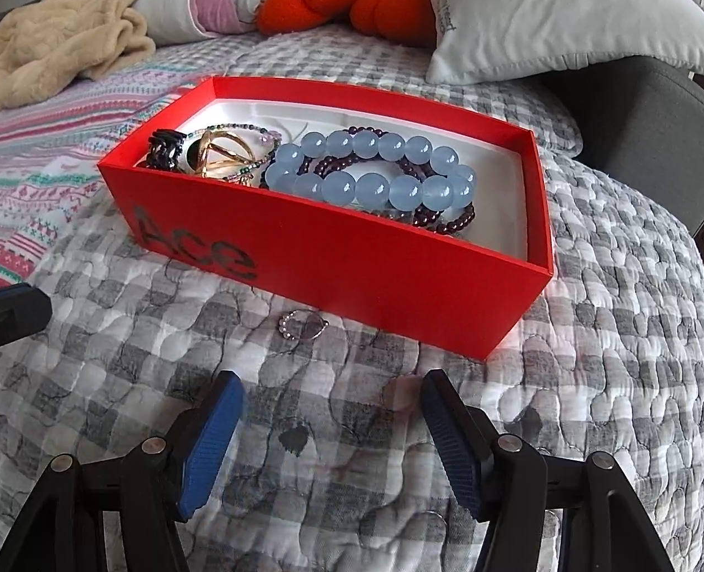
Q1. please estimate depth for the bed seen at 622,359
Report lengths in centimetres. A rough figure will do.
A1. From where the picture was taken, the bed seen at 622,359 is about 13 cm away.

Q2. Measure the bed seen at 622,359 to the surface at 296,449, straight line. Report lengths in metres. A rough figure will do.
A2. Measured point to point, the bed seen at 622,359 and the surface at 296,449 are 0.16 m apart.

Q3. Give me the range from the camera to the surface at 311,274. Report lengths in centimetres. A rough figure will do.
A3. From the lens, the surface at 311,274 is about 12 cm away.

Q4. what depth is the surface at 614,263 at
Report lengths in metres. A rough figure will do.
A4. The surface at 614,263 has a depth from the camera of 0.16 m.

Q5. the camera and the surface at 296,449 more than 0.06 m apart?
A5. yep

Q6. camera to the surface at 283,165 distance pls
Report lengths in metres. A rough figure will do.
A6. The distance between the lens and the surface at 283,165 is 0.13 m.

